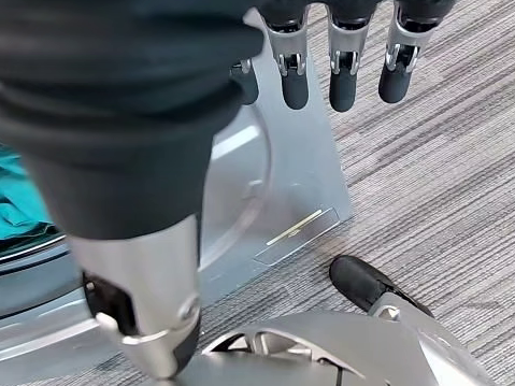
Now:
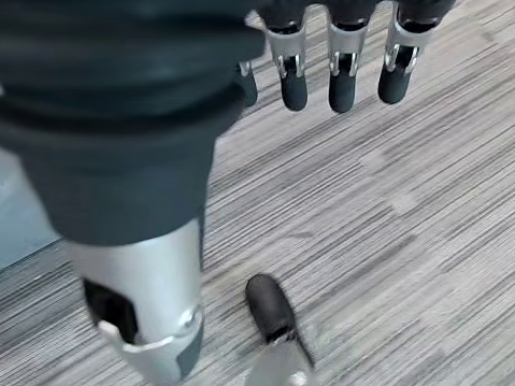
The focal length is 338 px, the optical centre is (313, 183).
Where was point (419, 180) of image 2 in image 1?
out of view
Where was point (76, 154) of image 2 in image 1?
on the gripper
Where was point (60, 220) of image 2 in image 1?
on the gripper
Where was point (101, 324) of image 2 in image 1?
on the gripper
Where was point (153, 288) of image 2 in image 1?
on the gripper
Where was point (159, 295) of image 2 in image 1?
on the gripper
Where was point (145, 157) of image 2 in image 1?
on the gripper
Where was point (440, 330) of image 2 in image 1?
out of view
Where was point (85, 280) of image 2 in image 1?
on the gripper
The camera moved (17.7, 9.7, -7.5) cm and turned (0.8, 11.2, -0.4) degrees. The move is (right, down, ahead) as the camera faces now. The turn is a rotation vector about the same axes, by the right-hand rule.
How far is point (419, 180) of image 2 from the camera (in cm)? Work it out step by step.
Match in image 1: out of view, so can't triangulate
Estimated depth ≈ 66.7 cm
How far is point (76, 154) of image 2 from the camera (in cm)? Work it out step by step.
Match in image 1: it moves with the camera, so can't triangulate
Estimated depth ≈ 5.3 cm
